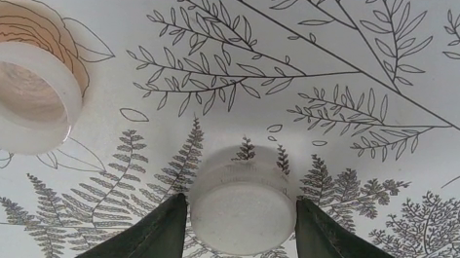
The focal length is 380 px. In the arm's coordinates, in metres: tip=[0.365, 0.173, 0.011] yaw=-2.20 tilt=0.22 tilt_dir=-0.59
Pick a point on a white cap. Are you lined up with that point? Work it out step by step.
White cap: at (244, 208)
Where the gripper would land: (239, 204)
Offset right in the picture ≈ 0.002 m
Offset up in the picture ≈ 0.008 m
Picture right, in the arm's axes = (cos(yaw), sin(yaw)) = (cos(-2.20), sin(-2.20)) = (-0.589, -0.808)
Picture up, in the arm's axes = (-sin(yaw), cos(yaw)) = (0.808, -0.589)
Move = offset right · picture right + offset up · picture up = 0.002 · (-0.589, -0.808) + 0.008 · (0.808, -0.589) = (0.005, -0.006) m
Target = tip + move = (0.365, 0.173) + (0.005, -0.006) = (0.370, 0.167) m
Distance to move = √(0.005² + (-0.006)²) = 0.008 m
Lined up (within 0.02 m)? 0.008 < 0.02, so yes
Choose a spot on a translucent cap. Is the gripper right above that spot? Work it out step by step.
Translucent cap: at (16, 96)
Where the gripper would land: (239, 204)
Offset right in the picture ≈ -0.070 m
Offset up in the picture ≈ 0.048 m
Picture right, in the arm's axes = (cos(yaw), sin(yaw)) = (cos(-2.20), sin(-2.20)) = (-0.589, -0.808)
Picture up, in the arm's axes = (-sin(yaw), cos(yaw)) = (0.808, -0.589)
Move = offset right · picture right + offset up · picture up = -0.070 · (-0.589, -0.808) + 0.048 · (0.808, -0.589) = (0.080, 0.028) m
Target = tip + move = (0.365, 0.173) + (0.080, 0.028) = (0.445, 0.201) m
Distance to move = √(0.080² + 0.028²) = 0.085 m
Lined up (within 0.02 m)? 0.085 ≥ 0.02, so no
